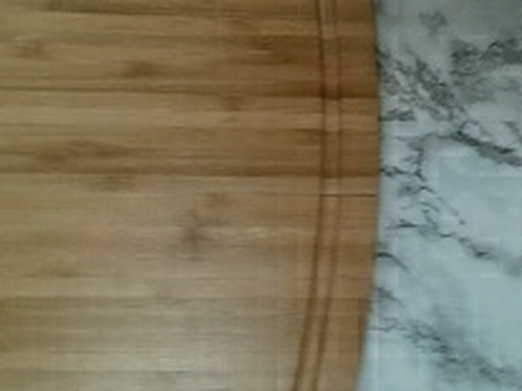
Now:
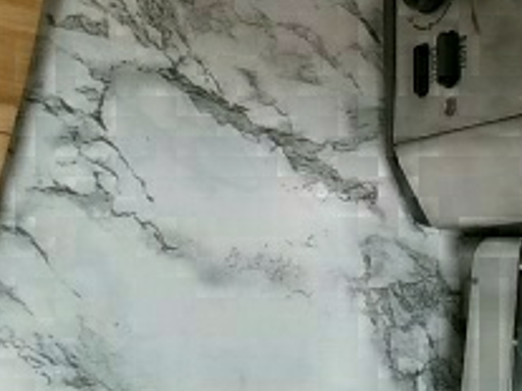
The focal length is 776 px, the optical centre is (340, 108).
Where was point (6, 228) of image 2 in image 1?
[379, 254]
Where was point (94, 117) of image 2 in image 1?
[416, 174]
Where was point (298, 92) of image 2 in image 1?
out of view
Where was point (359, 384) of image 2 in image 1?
out of view
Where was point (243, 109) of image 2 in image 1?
[511, 150]
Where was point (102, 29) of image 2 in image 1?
[409, 115]
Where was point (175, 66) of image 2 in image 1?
[461, 130]
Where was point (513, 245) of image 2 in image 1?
out of view
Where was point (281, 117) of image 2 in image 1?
out of view
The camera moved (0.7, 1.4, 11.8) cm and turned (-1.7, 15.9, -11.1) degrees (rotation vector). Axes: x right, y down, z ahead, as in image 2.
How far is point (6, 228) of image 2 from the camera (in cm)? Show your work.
Match in image 1: (379, 254)
Lens distortion: small
Corrected for the turn = (379, 254) rotated by (1.7, -15.9, 11.1) degrees = (134, 218)
Shift in x = 134 − 6 = 128 px
Pixels from centre = 134 − 340 = -206 px
Depth = (focal length × move right − pixels from centre × move ahead) / shift = (776 × 0.7 − (-206) × 11.8) / 128 = (543.2 − (-2430.8)) / 128 = 2974 / 128 = 23.2 cm
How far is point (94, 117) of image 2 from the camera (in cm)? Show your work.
Match in image 1: (416, 174)
Lens distortion: small
Corrected for the turn = (416, 174) rotated by (1.7, -15.9, 11.1) degrees = (188, 144)
Shift in x = 188 − 94 = 94 px
Pixels from centre = 188 − 340 = -152 px
Depth = (focal length × move right − pixels from centre × move ahead) / shift = (776 × 0.7 − (-152) × 11.8) / 94 = (543.2 − (-1793.6)) / 94 = 2336.8 / 94 = 24.9 cm
